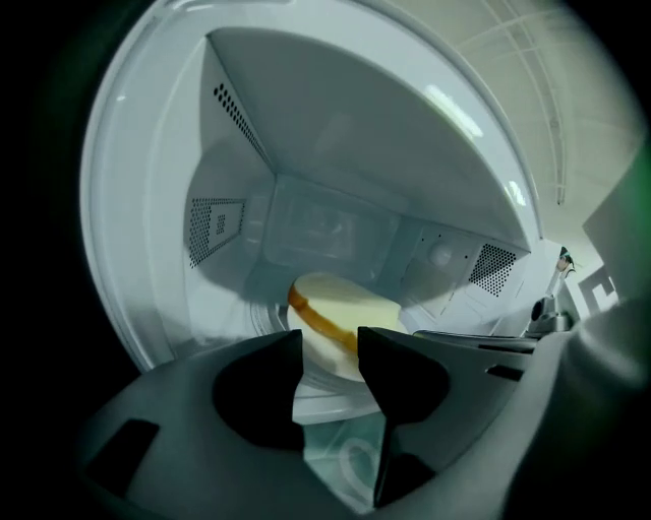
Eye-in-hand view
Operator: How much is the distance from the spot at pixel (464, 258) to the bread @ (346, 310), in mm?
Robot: About 186 mm
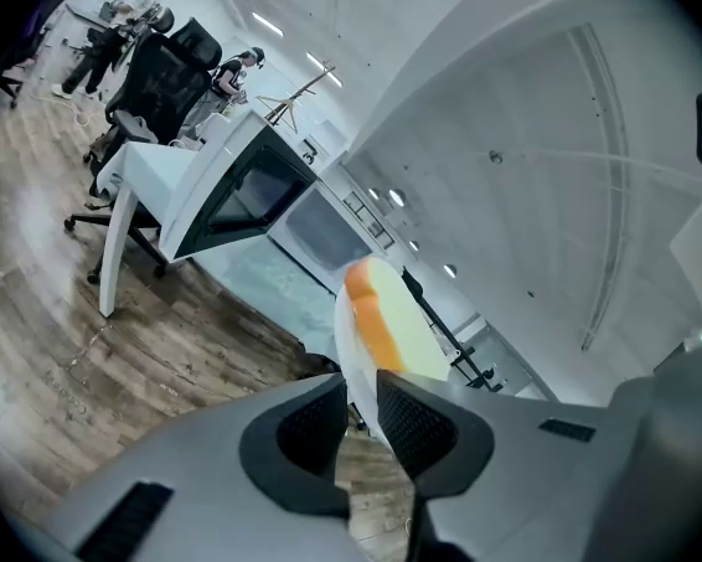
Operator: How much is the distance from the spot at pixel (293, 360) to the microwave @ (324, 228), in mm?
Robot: About 1077 mm
